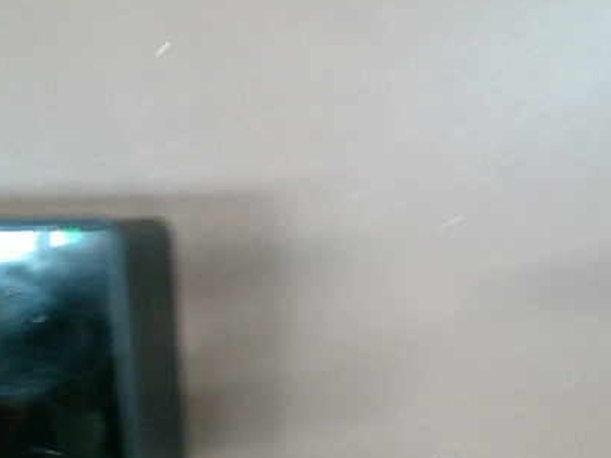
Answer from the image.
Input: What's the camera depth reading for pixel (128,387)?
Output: Around 25.1 cm
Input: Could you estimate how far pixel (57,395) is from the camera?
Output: Around 36.0 cm
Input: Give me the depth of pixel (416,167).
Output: Around 33.7 cm
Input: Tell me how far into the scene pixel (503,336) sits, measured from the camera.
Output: Around 34.1 cm
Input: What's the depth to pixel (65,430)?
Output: Around 36.2 cm
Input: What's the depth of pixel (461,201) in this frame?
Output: Around 33.6 cm
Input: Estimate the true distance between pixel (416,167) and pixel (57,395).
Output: Around 26.1 cm
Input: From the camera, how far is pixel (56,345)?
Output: Around 35.6 cm
